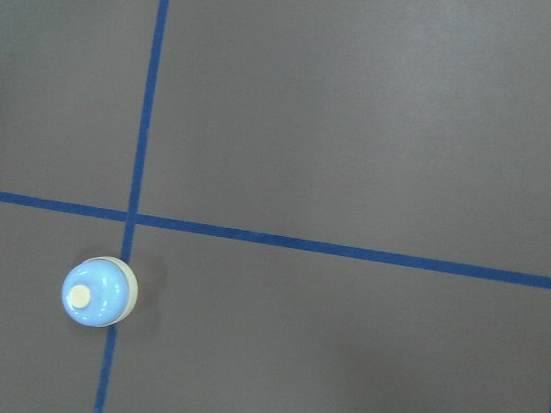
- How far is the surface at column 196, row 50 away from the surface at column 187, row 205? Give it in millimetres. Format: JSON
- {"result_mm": 153}
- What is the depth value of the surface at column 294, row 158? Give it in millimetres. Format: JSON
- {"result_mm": 390}
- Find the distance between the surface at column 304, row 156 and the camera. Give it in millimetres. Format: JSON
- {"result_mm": 390}
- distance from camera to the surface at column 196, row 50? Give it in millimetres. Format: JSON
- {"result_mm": 409}
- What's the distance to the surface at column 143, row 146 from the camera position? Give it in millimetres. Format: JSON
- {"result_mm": 408}
